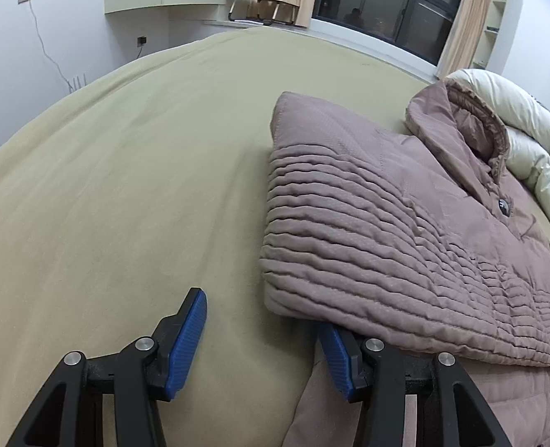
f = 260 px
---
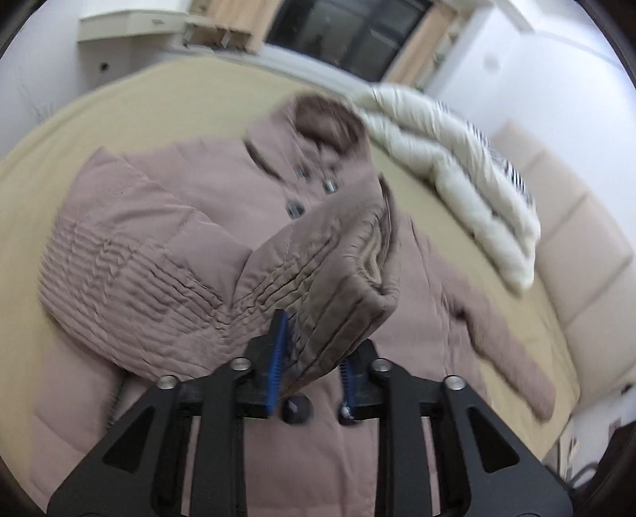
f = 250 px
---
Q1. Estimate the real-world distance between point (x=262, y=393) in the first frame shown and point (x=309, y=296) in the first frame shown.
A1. approximately 0.049 meters

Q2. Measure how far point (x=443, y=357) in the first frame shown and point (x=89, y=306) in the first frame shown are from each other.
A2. approximately 0.147 meters

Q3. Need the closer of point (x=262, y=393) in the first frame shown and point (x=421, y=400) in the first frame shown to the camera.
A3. point (x=421, y=400) in the first frame shown

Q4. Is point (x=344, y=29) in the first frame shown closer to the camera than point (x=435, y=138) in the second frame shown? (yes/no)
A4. no

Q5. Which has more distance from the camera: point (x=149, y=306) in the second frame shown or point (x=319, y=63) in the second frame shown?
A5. point (x=319, y=63) in the second frame shown

